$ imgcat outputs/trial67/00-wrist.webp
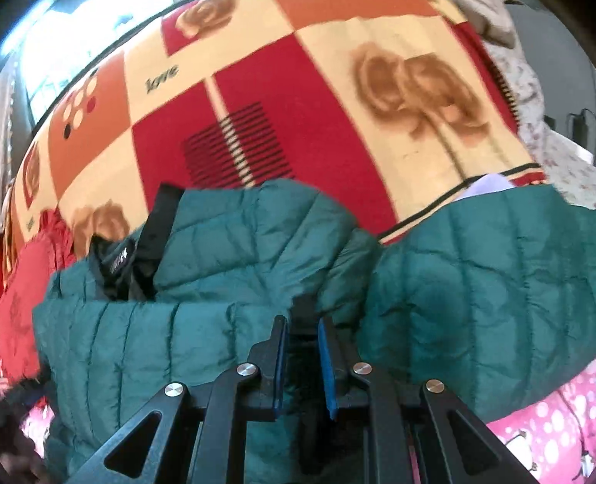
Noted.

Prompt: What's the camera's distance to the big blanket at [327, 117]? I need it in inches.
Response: 10 inches

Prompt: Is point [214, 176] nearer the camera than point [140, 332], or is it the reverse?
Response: point [140, 332]

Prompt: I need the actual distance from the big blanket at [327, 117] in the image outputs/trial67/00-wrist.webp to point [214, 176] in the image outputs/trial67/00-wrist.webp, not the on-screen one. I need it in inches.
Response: 6 inches

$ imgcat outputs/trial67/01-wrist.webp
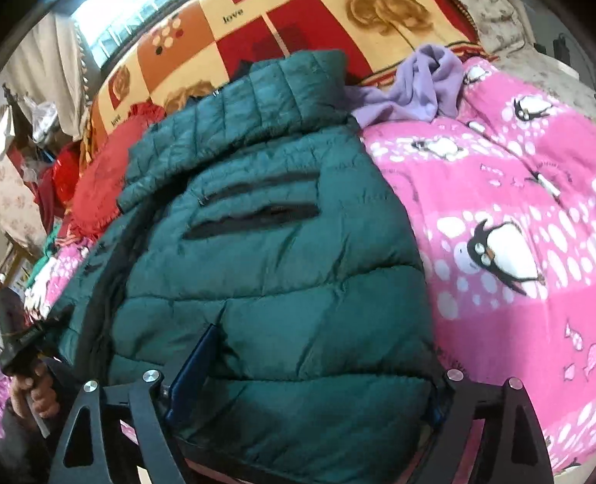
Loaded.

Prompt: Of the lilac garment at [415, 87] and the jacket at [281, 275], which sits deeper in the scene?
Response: the lilac garment

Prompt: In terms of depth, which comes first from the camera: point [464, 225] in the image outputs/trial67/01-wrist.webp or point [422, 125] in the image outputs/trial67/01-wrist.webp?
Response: point [464, 225] in the image outputs/trial67/01-wrist.webp

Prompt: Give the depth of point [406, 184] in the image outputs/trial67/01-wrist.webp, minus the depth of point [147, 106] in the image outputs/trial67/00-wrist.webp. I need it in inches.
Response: -4 inches

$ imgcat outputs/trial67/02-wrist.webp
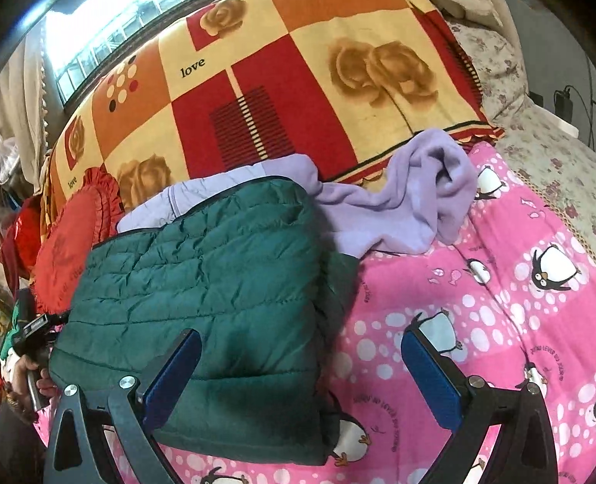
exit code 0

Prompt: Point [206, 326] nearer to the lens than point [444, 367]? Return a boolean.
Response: false

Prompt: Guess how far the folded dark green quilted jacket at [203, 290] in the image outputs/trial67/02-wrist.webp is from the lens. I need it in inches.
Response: 7 inches

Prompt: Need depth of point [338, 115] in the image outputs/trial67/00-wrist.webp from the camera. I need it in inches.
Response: 10 inches

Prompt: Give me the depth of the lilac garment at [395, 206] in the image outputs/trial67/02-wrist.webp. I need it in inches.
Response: 13 inches

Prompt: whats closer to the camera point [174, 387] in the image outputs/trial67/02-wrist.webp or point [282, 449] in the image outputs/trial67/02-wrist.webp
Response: point [174, 387] in the image outputs/trial67/02-wrist.webp

